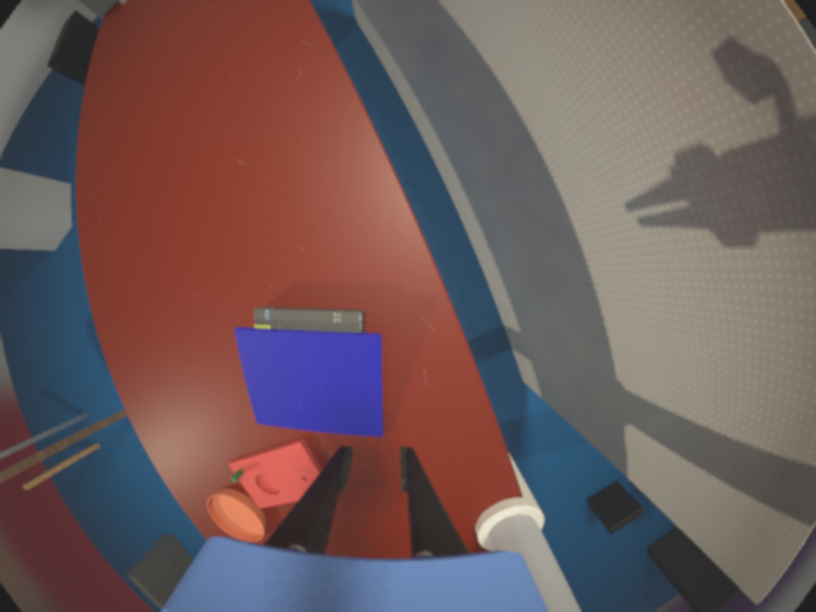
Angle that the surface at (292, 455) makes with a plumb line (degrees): 90 degrees
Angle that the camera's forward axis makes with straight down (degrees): 5 degrees
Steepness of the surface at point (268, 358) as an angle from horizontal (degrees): 14 degrees
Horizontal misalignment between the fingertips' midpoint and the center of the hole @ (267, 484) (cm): 22 cm
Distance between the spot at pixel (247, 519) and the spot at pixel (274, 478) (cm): 11 cm
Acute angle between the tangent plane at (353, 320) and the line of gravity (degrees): 90 degrees
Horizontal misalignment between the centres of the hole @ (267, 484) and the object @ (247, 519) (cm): 10 cm
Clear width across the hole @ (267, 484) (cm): 4 cm
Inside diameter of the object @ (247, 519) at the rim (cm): 9 cm
